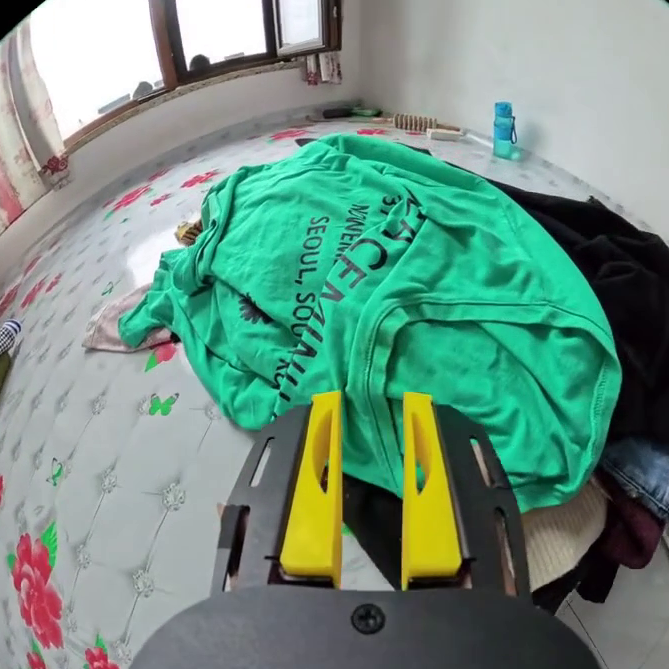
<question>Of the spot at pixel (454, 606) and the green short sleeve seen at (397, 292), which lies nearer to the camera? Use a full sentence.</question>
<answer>Of the spot at pixel (454, 606) and the green short sleeve seen at (397, 292), the camera is closer to the spot at pixel (454, 606).</answer>
